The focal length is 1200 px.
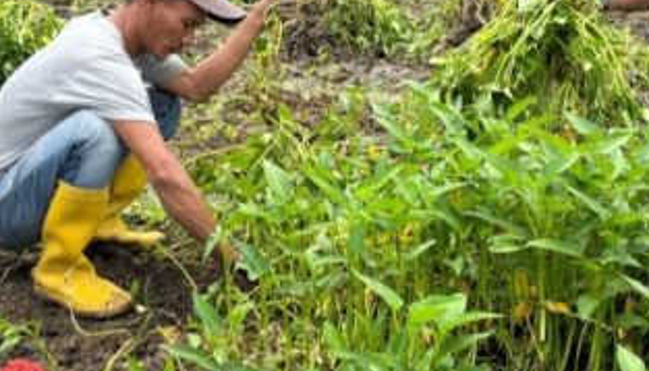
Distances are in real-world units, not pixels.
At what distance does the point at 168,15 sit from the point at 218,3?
0.12 metres

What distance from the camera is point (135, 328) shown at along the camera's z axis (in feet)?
8.86

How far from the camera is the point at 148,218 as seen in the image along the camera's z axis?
3.38 meters

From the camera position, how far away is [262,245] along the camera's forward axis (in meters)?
2.58

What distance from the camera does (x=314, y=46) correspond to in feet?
20.9

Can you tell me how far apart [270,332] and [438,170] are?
0.48m

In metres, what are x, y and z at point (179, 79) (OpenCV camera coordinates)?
(-0.37, -0.27, 3.03)

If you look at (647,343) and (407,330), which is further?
(647,343)

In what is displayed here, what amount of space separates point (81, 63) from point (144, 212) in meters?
0.83

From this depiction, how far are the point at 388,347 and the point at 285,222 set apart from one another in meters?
0.56

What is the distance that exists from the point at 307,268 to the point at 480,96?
921 millimetres

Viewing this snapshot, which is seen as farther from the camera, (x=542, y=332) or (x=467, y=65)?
(x=467, y=65)

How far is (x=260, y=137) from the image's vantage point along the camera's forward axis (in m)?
3.11

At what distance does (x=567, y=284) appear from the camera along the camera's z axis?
2193 millimetres

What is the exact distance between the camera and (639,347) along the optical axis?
219cm

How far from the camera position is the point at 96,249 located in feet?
10.2

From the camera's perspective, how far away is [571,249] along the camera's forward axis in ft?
6.44

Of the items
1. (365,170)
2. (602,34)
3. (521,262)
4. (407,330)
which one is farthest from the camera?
(602,34)

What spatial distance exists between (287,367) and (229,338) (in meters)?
0.22

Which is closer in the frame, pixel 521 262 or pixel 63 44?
pixel 521 262

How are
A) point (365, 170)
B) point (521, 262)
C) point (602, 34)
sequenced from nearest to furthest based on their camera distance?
1. point (521, 262)
2. point (365, 170)
3. point (602, 34)

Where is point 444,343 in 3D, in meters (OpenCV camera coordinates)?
(0.19, 0.25, 1.92)

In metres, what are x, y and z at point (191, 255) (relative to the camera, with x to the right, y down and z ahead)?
(-0.34, 0.18, 3.08)
